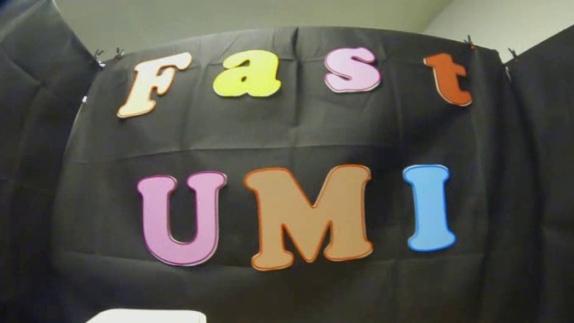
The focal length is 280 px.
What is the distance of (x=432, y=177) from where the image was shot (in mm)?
680

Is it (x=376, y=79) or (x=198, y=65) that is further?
(x=198, y=65)

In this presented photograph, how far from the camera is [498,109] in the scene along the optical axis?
26.97 inches

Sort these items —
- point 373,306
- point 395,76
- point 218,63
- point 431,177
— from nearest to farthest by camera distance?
point 373,306 → point 431,177 → point 395,76 → point 218,63

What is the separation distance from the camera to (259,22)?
2013 mm

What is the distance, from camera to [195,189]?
2.394 feet

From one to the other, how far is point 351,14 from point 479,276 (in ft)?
7.153

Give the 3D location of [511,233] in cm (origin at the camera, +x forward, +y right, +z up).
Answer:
(54.2, 63.4, -20.2)

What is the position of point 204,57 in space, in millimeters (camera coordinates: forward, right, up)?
(933, -319, 460)

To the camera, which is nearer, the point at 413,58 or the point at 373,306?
the point at 373,306

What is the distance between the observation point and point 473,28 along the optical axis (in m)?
1.150

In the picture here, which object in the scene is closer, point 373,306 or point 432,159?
point 373,306

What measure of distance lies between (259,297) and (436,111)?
0.815m

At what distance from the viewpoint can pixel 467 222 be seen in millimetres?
616

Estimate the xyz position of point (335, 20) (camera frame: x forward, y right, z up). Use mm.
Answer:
(1939, 352, 1361)

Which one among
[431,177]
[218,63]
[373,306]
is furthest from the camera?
[218,63]

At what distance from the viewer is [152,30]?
6.447ft

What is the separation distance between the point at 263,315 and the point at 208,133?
618 mm

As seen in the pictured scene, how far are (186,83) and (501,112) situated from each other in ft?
3.550

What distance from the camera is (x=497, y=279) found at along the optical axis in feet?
1.710

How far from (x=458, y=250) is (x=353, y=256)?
313 millimetres

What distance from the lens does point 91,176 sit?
79.5 centimetres

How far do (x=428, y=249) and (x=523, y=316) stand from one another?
16.79 inches
